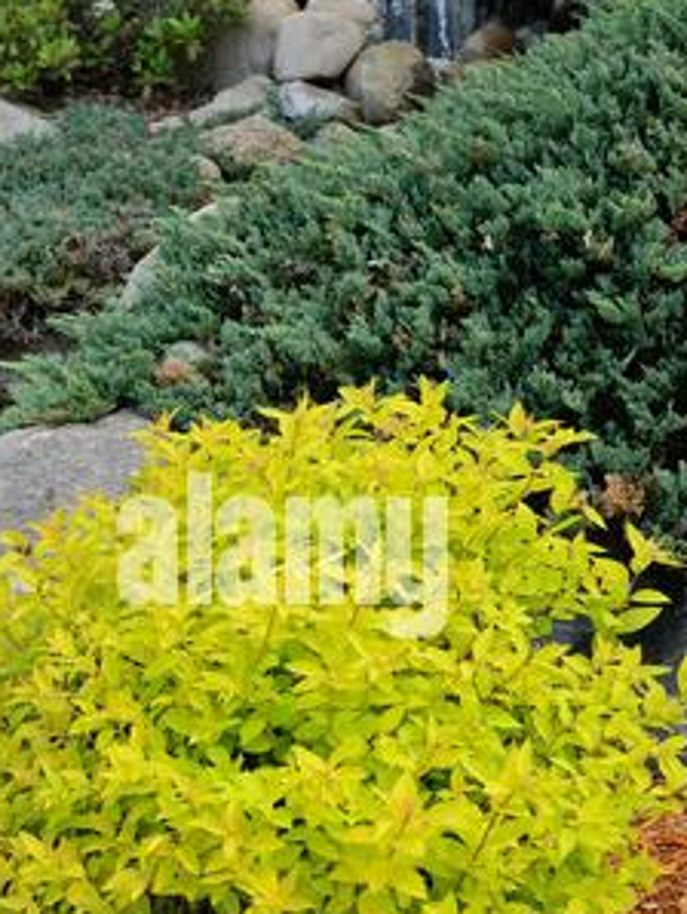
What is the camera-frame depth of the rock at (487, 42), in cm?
1143.4
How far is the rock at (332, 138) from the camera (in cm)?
615.6
